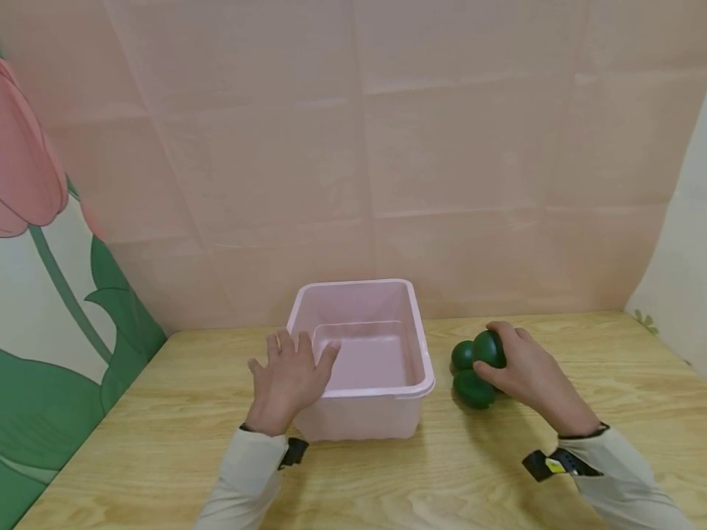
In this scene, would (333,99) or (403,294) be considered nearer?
(333,99)

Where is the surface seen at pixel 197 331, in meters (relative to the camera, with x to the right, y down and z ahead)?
(-0.356, 0.169, 0.808)

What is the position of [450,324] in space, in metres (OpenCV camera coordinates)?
(0.214, 0.146, 0.770)

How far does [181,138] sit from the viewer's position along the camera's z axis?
0.549 metres

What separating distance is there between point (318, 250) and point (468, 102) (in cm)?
37.6

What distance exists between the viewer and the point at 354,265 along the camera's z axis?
699 mm

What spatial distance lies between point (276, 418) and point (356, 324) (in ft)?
1.142

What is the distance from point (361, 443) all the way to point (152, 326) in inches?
20.76

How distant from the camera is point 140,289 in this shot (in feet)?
2.415

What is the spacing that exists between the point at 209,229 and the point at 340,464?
1.593ft

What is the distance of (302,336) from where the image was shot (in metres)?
0.527

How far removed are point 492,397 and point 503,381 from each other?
14.8 cm

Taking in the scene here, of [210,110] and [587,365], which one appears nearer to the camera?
[210,110]

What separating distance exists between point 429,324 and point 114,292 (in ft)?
2.090

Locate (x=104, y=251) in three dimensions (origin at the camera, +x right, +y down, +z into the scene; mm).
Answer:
(-453, -27, 643)

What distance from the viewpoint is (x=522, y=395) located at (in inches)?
15.00

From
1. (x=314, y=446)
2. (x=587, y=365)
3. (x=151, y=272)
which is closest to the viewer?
(x=314, y=446)

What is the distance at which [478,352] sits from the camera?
1.621 ft

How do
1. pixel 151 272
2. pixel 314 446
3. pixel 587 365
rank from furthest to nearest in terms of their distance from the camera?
pixel 151 272 > pixel 587 365 > pixel 314 446

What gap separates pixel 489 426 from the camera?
0.515m

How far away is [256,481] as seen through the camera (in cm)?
33.4

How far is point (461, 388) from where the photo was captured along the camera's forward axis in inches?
21.77

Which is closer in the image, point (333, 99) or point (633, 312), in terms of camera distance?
point (333, 99)
